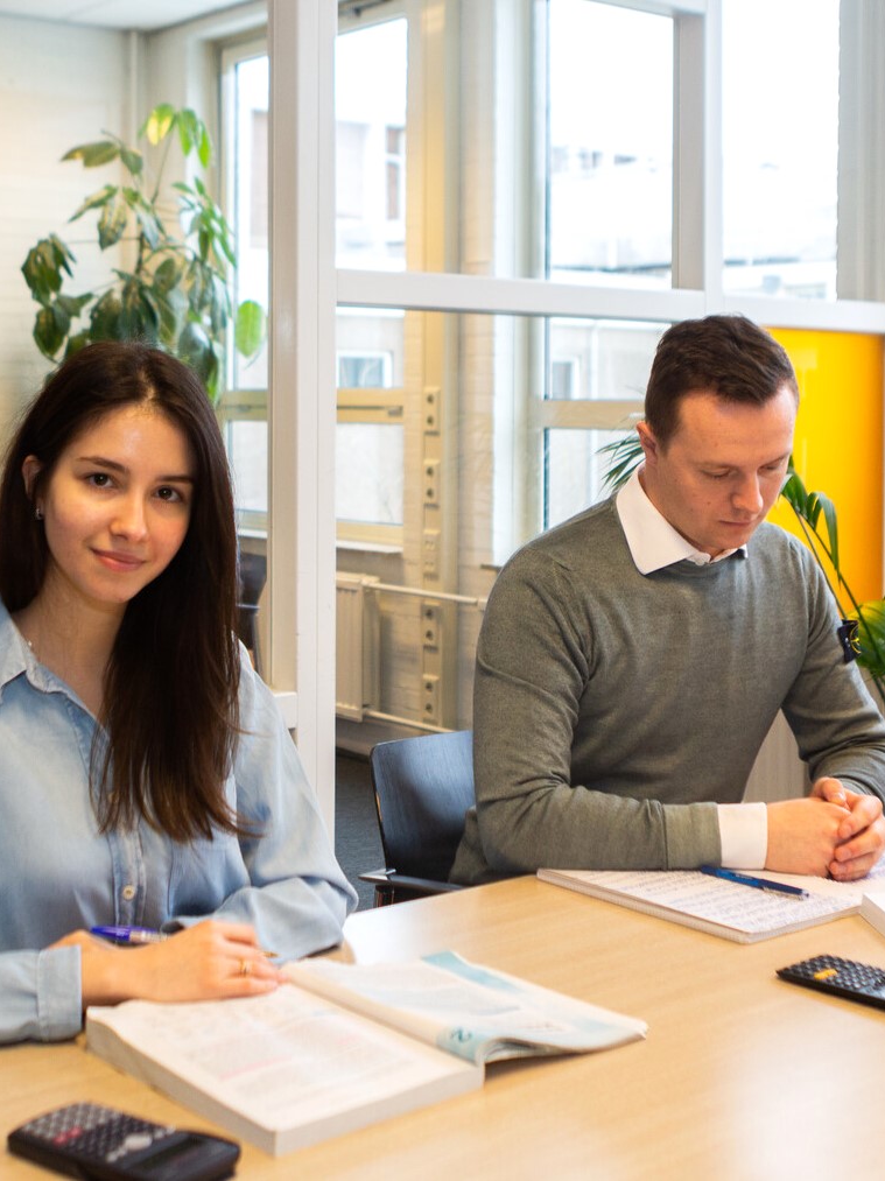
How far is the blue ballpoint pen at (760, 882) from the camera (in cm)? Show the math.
Edges: (701, 867), (806, 895)
Actual size parallel to the image plane ≈ 14.0 cm
Apparent size = sqrt((806 - 701)^2 + (895 - 867)^2) = 109 px
Focal length ≈ 1550 px
Depth = focal length * actual size / apparent size = 1550 * 14.0 / 109 = 199.1 cm
